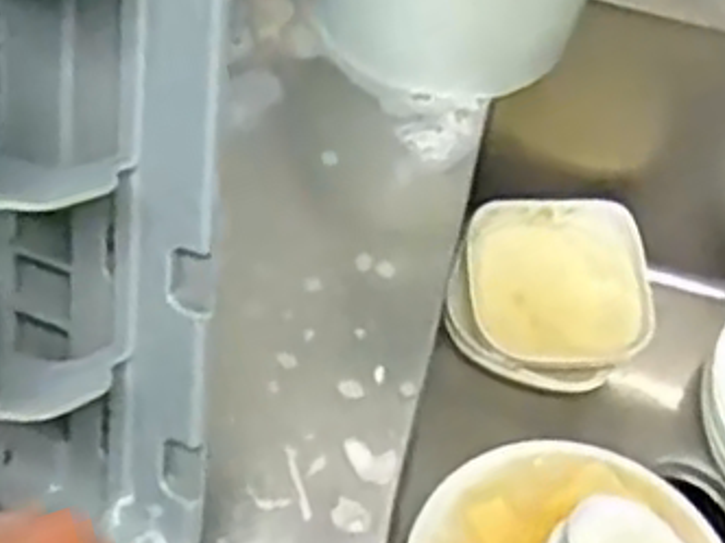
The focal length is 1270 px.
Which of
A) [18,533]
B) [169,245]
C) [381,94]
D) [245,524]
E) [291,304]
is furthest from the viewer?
[381,94]

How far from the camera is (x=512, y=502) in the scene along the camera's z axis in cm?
101.5

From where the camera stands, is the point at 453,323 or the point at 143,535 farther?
the point at 453,323

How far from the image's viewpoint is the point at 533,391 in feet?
3.566

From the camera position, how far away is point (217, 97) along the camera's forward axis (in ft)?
1.714

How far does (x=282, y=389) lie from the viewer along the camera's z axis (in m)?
0.730

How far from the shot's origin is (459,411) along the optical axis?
1116 millimetres

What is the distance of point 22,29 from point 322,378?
10.80 inches

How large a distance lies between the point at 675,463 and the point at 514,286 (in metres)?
0.211

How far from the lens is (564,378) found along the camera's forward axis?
1.080 meters

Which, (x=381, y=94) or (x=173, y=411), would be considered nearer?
(x=173, y=411)

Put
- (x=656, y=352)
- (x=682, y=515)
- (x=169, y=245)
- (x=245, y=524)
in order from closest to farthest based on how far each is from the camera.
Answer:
(x=169, y=245)
(x=245, y=524)
(x=682, y=515)
(x=656, y=352)

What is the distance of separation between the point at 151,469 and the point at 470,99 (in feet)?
1.244

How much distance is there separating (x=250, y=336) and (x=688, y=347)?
59.0cm

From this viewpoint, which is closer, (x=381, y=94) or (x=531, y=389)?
(x=381, y=94)

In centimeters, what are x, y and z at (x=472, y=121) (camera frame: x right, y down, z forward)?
(7.6, -10.3, 86.3)

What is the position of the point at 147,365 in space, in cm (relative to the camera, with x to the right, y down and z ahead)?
(-9.8, 4.3, 58.4)

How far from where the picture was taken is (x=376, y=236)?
819 mm

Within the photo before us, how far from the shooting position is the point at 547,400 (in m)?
1.108

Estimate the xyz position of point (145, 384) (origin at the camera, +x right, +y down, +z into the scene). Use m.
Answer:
(-0.100, 0.052, 0.588)

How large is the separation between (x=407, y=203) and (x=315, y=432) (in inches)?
6.89

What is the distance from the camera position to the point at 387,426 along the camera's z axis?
0.728 metres

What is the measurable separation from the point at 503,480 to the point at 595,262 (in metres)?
0.209
